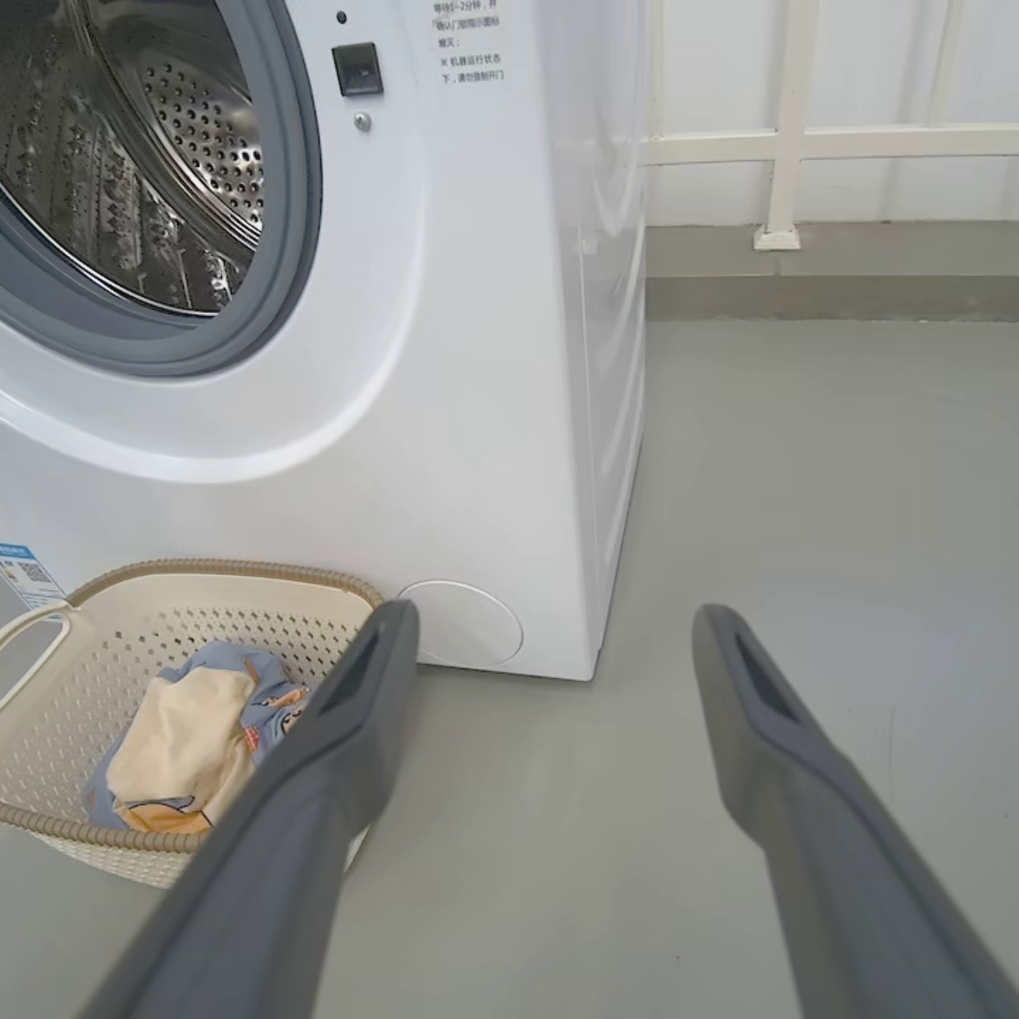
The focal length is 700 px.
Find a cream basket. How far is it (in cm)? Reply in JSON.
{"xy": [20, 752], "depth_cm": 49.0}
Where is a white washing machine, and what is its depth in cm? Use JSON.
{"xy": [215, 242], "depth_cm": 55.4}
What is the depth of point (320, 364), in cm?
44.0
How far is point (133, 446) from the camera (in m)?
0.519
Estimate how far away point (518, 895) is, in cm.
46.0
